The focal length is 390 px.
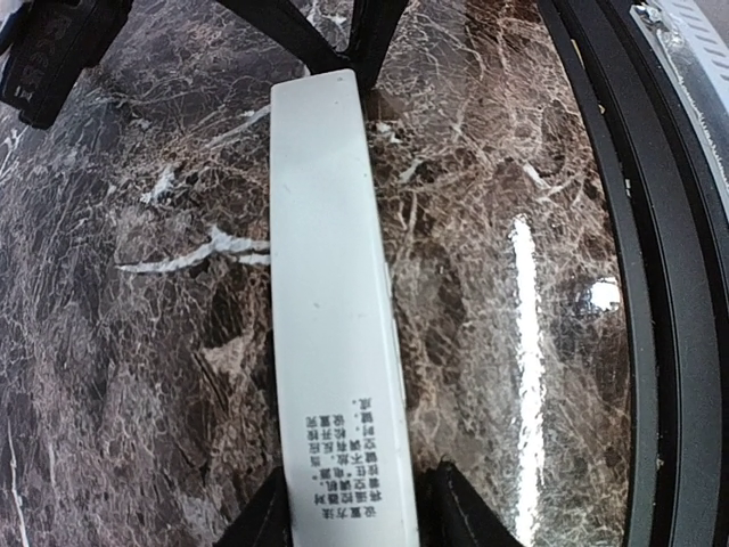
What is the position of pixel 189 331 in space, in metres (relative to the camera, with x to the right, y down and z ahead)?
(-0.055, 0.019, 0.121)

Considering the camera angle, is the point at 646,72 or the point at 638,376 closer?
the point at 638,376

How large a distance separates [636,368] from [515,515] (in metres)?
0.057

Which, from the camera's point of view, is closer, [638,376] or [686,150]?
[638,376]

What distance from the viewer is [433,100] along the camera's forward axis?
0.451 ft

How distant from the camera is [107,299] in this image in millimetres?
131

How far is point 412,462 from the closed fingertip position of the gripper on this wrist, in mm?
15

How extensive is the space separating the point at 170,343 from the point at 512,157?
0.437 feet

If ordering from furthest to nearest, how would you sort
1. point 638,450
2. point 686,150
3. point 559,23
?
point 559,23 > point 686,150 > point 638,450

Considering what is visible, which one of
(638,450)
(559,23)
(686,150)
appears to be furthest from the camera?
(559,23)

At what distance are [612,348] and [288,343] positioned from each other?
3.68 inches

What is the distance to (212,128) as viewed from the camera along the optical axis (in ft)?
0.494

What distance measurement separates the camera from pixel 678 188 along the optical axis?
11.0 cm

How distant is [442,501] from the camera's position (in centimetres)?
8.1

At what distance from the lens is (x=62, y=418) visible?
118 millimetres

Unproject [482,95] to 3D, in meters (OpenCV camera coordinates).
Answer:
(0.049, -0.070, 0.135)

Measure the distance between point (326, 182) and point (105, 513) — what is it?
5.44 inches

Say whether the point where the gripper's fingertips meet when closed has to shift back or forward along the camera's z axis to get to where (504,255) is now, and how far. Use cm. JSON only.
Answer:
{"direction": "forward", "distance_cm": 2.1}

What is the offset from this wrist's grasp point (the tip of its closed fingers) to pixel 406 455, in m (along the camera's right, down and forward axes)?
(0.009, -0.015, -0.014)

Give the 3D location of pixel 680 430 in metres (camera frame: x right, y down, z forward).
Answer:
(0.102, 0.048, 0.085)

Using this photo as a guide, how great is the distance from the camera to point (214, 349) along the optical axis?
0.386 feet

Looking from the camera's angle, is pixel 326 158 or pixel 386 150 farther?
pixel 386 150

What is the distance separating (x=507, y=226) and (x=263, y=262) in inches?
3.12

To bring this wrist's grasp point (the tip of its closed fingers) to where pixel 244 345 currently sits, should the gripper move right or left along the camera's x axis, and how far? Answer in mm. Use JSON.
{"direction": "left", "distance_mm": 37}

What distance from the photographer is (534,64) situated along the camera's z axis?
5.43 inches

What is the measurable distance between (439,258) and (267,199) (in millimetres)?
62

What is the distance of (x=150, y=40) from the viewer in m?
0.191
